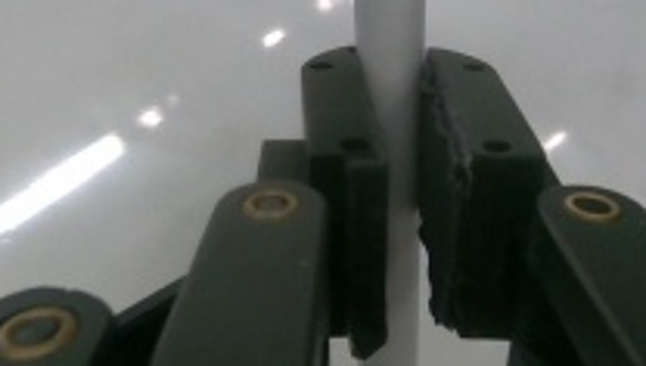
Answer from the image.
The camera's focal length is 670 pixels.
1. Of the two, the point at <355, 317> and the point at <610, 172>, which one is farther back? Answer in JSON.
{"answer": "point at <610, 172>"}
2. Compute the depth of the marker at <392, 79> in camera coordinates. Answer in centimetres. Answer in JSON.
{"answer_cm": 10.5}
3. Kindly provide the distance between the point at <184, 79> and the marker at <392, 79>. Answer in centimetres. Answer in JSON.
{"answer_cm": 7.0}
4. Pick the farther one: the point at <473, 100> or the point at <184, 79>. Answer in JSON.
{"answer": "point at <184, 79>"}
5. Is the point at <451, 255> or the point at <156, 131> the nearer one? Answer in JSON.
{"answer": "point at <451, 255>"}
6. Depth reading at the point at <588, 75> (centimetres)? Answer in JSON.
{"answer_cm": 17.6}
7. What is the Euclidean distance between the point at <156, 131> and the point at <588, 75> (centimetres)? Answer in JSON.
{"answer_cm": 11.2}
